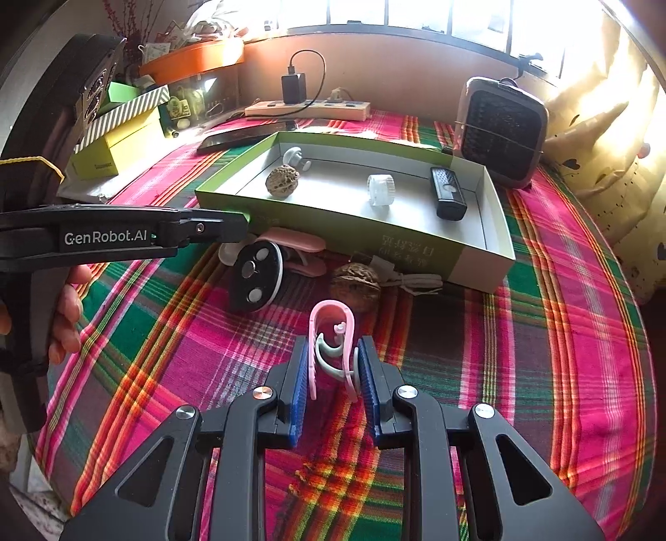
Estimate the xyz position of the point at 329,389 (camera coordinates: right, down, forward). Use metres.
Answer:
(-0.001, 0.056, 0.122)

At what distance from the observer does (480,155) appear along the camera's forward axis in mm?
251

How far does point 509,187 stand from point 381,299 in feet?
0.85

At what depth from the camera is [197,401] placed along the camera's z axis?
11.5 cm

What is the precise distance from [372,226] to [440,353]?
0.09 m

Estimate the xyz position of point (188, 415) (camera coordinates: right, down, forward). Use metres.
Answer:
(-0.045, 0.043, 0.063)

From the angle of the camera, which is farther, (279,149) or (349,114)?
(349,114)

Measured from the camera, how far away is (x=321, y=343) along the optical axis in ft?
0.38

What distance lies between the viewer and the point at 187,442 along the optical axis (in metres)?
0.05

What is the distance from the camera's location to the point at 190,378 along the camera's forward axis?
123mm

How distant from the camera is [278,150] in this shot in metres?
0.28

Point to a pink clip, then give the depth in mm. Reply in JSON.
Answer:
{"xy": [349, 336], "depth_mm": 114}

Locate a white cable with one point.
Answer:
(416, 283)

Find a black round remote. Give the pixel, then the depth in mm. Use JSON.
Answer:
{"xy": [256, 277], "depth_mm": 147}

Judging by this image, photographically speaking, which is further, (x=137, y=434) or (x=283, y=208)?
(x=283, y=208)

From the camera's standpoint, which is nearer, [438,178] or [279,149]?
[438,178]

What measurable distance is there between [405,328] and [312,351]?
0.06m

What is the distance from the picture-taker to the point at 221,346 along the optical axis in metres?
0.14

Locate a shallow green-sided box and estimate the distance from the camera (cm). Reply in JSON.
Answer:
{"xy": [495, 233], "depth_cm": 16.8}

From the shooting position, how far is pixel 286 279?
0.552ft

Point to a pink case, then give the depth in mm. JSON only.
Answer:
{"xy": [296, 244], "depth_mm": 154}

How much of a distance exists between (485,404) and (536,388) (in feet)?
0.32
